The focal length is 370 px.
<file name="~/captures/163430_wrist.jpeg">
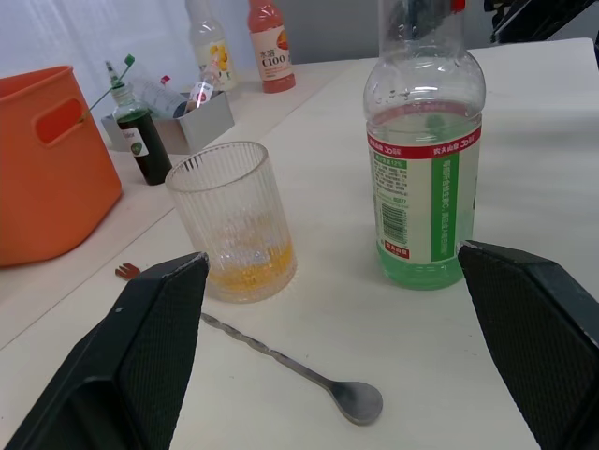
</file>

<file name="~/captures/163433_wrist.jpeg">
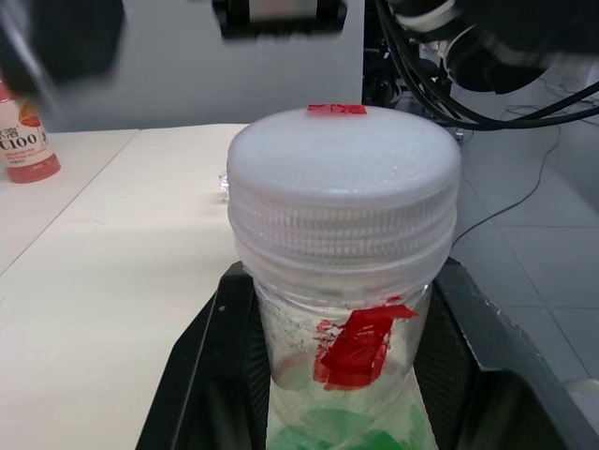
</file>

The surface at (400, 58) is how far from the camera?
25.5 centimetres
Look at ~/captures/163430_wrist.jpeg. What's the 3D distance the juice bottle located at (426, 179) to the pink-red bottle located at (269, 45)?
53.4 centimetres
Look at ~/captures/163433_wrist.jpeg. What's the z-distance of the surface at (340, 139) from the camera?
6.3 centimetres
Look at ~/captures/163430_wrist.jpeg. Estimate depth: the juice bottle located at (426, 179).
19.7 centimetres
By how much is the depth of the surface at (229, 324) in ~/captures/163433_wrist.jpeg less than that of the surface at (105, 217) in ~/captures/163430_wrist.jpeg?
35.8 centimetres
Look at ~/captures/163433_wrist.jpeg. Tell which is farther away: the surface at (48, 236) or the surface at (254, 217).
the surface at (48, 236)
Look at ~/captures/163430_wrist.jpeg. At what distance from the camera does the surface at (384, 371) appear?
19.7 centimetres
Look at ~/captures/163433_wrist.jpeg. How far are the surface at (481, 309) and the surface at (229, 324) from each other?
4.3 centimetres
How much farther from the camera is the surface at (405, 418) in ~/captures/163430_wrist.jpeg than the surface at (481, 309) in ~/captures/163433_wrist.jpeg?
11.2 centimetres
